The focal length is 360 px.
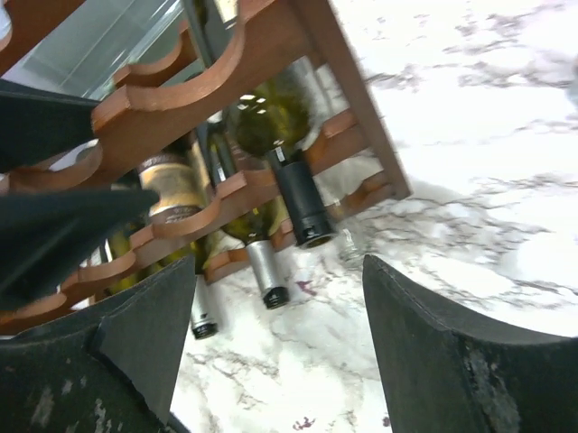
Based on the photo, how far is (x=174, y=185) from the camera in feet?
1.381

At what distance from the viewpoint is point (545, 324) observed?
286 mm

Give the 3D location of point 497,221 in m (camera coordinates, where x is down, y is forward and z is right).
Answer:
(0.002, 0.322, 0.189)

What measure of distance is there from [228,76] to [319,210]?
4.12 inches

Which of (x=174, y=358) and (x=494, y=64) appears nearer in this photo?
(x=174, y=358)

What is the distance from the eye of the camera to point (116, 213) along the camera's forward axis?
16.4cm

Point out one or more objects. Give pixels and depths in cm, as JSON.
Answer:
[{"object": "rack", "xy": [262, 45], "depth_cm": 16.7}]

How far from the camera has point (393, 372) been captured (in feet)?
0.350

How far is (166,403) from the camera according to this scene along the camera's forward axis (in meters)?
0.116

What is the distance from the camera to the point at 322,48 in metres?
0.172

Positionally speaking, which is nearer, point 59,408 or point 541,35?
point 59,408

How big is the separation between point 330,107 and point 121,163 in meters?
0.147

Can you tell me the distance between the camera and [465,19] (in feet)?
1.286

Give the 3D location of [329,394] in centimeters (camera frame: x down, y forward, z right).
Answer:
(17.2, 34.5, 3.7)

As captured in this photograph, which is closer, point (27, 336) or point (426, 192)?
point (27, 336)

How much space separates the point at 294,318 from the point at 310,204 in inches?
7.25

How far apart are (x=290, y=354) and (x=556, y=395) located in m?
0.351

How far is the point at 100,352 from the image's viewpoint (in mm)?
76
